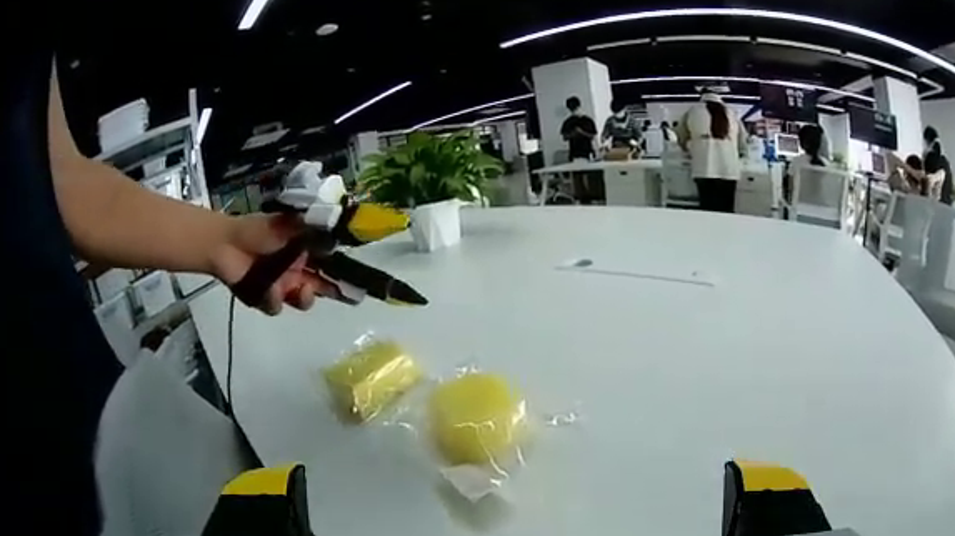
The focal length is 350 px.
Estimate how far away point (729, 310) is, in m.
0.42
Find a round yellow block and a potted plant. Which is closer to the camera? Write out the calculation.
Round yellow block: pixel (477, 420), depth: about 26.2 cm
Potted plant: pixel (425, 175), depth: about 77.0 cm
Depths: 26.2 < 77.0
Closer to the camera: round yellow block
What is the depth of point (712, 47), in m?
3.80
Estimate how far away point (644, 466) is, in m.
0.24
